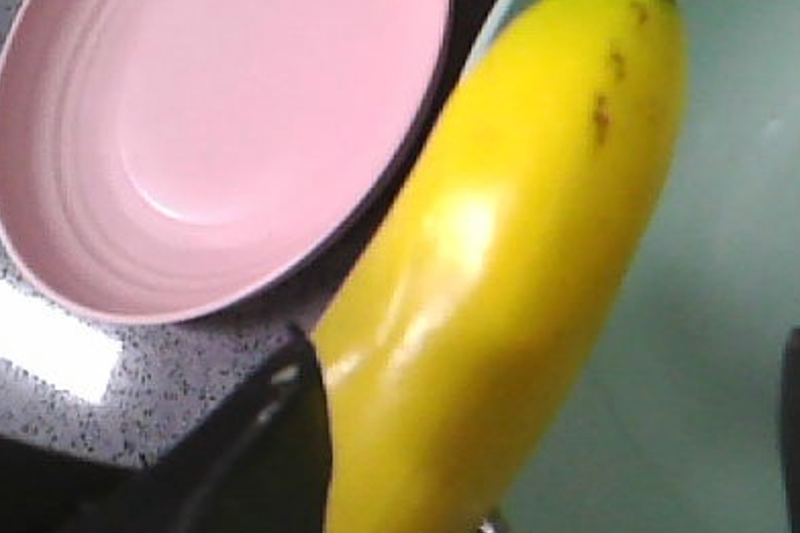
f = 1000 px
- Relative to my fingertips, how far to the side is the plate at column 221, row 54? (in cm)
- In the left-right direction, the plate at column 221, row 54 is displaced from the claw by 12.0 centimeters left.
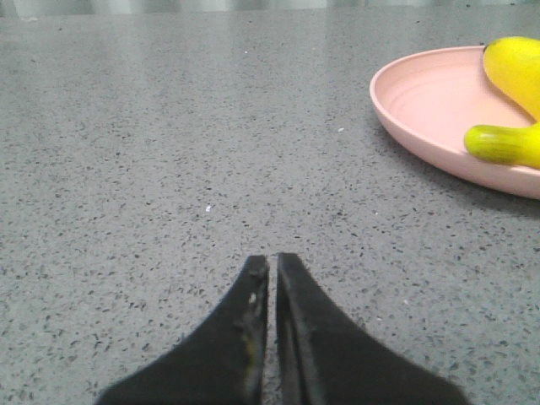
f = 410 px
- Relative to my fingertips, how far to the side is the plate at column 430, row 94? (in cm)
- In the left-right direction, the plate at column 430, row 94 is displaced from the claw by 12.7 centimeters right.
